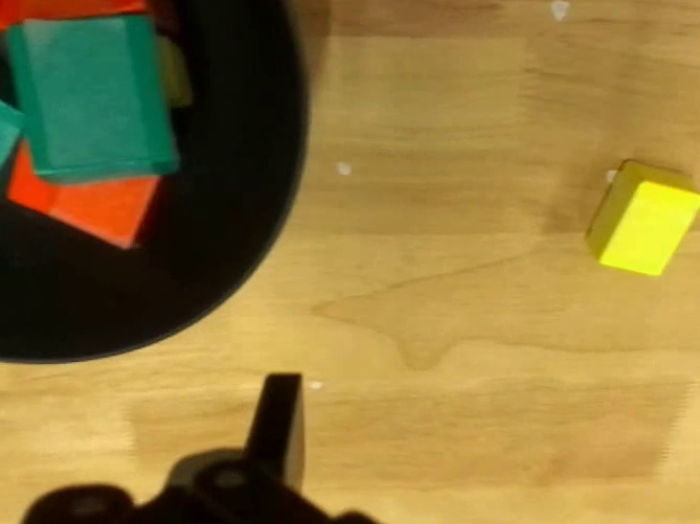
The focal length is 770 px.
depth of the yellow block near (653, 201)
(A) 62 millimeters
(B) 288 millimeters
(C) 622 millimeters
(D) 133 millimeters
(B)
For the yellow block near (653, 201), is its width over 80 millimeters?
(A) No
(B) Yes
(A)
